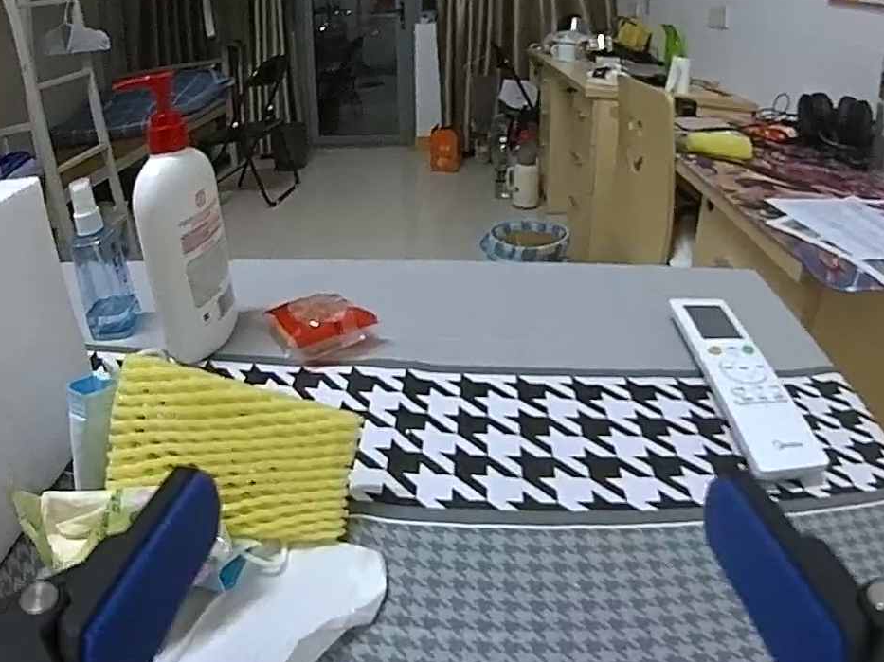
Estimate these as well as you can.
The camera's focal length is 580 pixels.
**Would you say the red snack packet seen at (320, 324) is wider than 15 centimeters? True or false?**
false

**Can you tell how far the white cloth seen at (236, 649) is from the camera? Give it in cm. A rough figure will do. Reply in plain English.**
Seen from the camera, the white cloth seen at (236, 649) lies at a depth of 19 centimeters.

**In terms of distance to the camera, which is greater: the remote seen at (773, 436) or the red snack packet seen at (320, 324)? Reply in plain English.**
Of the remote seen at (773, 436) and the red snack packet seen at (320, 324), the more remote from the camera is the red snack packet.

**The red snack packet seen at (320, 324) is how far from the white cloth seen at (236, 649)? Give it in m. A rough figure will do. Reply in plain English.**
The direct distance between the white cloth seen at (236, 649) and the red snack packet seen at (320, 324) works out to 0.23 meters.

